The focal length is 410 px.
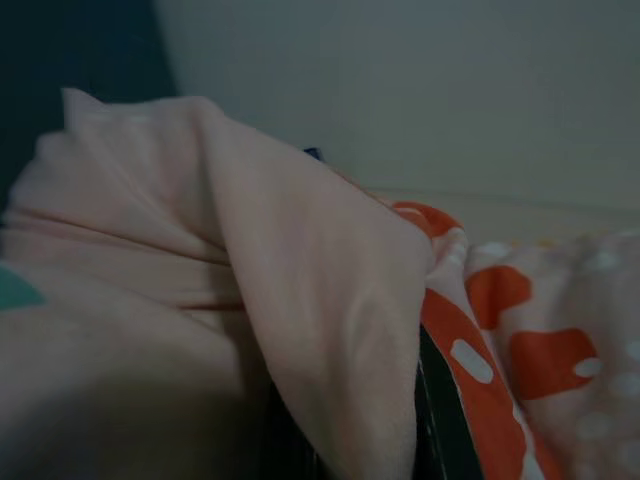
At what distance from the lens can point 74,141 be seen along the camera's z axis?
0.330 ft

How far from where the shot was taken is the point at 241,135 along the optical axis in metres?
0.090

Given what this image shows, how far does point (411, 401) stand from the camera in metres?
0.062

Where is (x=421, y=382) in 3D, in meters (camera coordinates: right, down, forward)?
(0.016, 0.023, 0.064)

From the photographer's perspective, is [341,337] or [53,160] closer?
[341,337]

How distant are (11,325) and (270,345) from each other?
0.047 m

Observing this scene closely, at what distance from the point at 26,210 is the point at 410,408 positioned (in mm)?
99

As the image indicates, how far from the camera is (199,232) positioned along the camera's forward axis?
0.093m

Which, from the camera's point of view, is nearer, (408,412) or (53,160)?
(408,412)

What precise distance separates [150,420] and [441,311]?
0.228 ft

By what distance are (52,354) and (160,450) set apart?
0.025 metres

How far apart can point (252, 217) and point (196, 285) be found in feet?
0.076

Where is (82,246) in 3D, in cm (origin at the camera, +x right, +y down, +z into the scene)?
(-5.7, 0.2, 9.6)

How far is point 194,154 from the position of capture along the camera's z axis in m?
0.094

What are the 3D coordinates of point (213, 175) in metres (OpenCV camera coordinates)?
(-0.023, -0.013, 0.083)

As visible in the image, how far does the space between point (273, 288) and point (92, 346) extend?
0.036m

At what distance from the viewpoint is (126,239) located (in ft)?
0.317

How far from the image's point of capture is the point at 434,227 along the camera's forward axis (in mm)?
141

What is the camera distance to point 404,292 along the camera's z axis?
7.2 centimetres

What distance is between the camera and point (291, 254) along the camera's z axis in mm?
73

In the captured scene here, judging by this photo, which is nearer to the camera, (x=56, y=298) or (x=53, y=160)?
(x=56, y=298)
